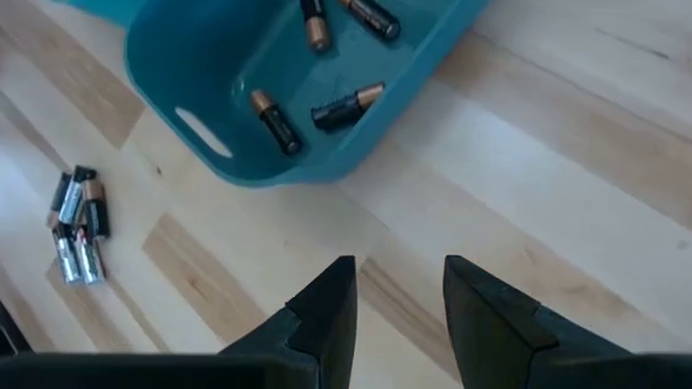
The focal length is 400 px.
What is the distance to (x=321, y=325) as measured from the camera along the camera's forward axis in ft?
0.22

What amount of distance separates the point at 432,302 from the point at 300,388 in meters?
0.18

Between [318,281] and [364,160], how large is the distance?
0.554 feet

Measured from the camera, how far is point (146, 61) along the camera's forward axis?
0.23 m

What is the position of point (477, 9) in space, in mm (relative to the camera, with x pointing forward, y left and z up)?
(214, -71, 100)

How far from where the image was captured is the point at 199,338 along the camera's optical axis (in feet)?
0.93

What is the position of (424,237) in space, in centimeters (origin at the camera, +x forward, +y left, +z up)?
(23.0, -4.6, -2.5)

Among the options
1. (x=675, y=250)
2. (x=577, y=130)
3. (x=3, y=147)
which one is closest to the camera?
(x=675, y=250)

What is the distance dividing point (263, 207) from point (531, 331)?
0.754ft

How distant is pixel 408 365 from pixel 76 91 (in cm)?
37.2

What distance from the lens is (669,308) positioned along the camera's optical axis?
179 millimetres

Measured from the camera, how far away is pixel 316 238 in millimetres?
257

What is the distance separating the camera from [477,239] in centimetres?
21.8

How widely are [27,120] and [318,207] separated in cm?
33.3

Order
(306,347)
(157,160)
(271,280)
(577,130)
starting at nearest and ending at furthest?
(306,347) < (577,130) < (271,280) < (157,160)

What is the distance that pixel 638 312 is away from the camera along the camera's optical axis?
0.18m

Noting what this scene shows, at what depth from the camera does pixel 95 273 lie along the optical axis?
321 millimetres

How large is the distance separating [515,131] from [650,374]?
0.20 metres

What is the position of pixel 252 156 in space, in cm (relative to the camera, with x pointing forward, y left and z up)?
(26.2, 6.0, 2.4)

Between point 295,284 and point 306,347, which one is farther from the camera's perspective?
point 295,284

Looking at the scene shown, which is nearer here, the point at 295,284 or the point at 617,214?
the point at 617,214

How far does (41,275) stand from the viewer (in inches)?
14.20

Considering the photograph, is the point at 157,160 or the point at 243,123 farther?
the point at 157,160
